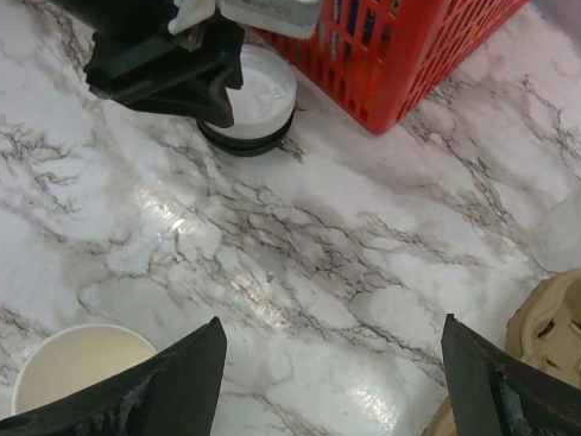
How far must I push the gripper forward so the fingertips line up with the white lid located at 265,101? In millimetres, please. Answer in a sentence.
Looking down the gripper's axis, the fingertips are behind the white lid located at 265,101 by 308 mm.
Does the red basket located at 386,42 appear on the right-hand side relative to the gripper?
Yes
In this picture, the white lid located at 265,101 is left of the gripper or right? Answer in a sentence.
The white lid located at 265,101 lies to the gripper's left.
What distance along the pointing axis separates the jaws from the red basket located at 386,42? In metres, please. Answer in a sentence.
The forward distance from the fingertips along the gripper's pointing direction to the red basket located at 386,42 is 0.259 m.
